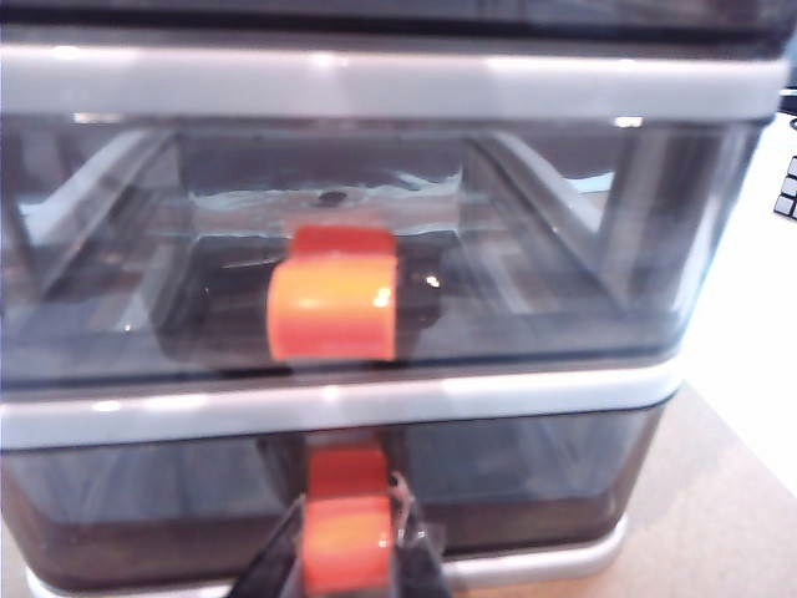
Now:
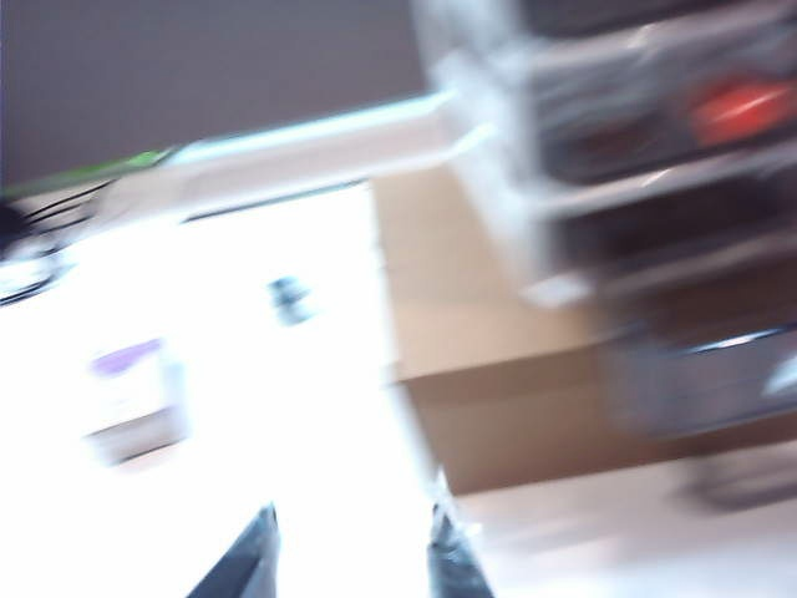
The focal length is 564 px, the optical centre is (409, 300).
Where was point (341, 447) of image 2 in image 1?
out of view
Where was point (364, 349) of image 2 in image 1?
out of view
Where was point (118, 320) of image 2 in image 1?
out of view
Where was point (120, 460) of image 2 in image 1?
out of view
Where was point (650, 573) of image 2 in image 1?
out of view
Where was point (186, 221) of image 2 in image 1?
out of view
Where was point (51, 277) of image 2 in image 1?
out of view
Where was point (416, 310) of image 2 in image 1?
out of view
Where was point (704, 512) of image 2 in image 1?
out of view
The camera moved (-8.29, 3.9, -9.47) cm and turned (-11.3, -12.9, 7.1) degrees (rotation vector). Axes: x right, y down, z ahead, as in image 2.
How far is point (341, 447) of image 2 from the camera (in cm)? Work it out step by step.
In image 1: out of view, so can't triangulate
Estimated depth ≈ 31.4 cm
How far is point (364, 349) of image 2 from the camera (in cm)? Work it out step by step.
In image 1: out of view, so can't triangulate
Estimated depth ≈ 37.0 cm
